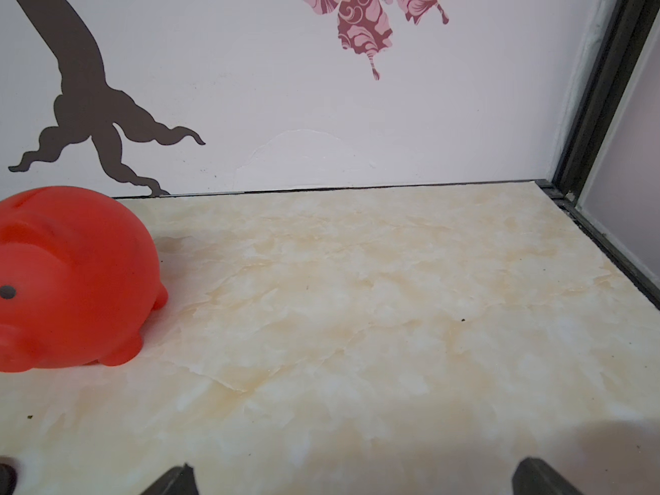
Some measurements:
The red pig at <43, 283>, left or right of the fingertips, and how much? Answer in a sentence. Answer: My estimate is 0.177m to the left.
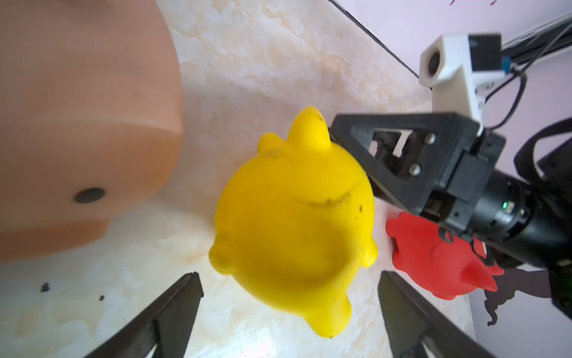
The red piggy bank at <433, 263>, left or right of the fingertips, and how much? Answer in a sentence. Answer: My estimate is 0.186m to the right.
